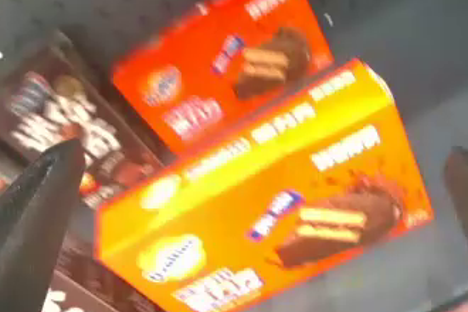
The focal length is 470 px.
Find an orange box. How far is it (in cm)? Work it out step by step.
Pixel: (270, 207)
Edge pixels: (121, 275), (404, 133)
Size in pixels = sqrt((404 - 121)^2 + (275 - 133)^2) = 317 px
Actual size ≈ 17.0 cm
Depth = focal length * actual size / size in pixels = 470 * 17.0 / 317 = 25.2 cm
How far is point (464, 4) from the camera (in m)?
0.386
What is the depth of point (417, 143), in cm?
32.2
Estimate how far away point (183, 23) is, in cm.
39.1
